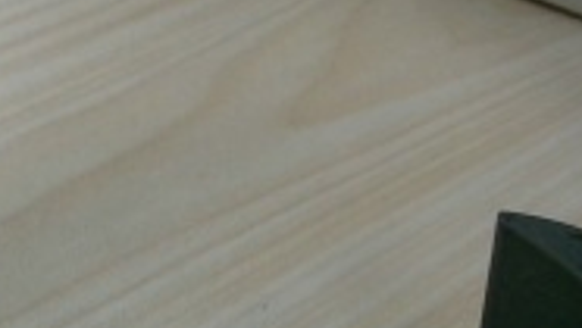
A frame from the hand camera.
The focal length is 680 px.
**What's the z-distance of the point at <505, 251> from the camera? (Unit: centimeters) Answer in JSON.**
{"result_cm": 10}

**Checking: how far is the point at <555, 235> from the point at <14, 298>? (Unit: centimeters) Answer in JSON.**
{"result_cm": 9}

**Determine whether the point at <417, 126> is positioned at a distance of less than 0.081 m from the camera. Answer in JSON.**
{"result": false}

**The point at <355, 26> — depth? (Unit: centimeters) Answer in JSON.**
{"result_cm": 20}

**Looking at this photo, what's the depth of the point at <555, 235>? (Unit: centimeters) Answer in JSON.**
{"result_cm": 9}

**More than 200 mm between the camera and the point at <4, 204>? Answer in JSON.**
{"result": false}

